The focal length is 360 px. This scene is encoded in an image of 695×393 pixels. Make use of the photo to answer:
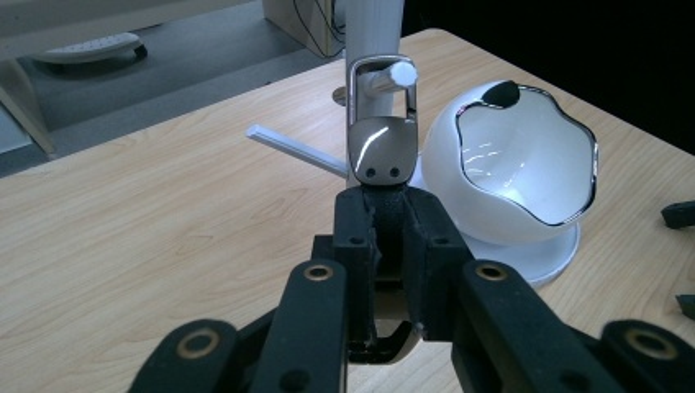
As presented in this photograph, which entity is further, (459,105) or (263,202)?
(263,202)

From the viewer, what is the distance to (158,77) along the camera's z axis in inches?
60.73

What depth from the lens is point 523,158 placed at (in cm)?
32.5

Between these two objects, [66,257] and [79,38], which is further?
[79,38]

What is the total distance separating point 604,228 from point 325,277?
14.13 inches

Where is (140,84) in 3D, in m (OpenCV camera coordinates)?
(-0.876, -0.476, 1.501)

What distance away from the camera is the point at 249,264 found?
296 mm

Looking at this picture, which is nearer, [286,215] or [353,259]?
[353,259]

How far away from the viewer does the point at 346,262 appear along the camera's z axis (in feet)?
0.259

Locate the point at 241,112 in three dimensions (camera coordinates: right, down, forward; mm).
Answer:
(-127, -102, 431)

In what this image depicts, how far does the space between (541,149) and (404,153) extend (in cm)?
26.0

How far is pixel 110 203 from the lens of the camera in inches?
13.10

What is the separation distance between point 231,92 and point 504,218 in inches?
56.75

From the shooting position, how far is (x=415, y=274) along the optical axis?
0.086 m

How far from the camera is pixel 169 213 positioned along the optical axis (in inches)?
12.88

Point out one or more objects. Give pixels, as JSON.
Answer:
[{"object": "short pegs", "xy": [390, 77]}]

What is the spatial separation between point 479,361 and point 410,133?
0.063 m

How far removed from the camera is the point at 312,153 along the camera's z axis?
164 millimetres
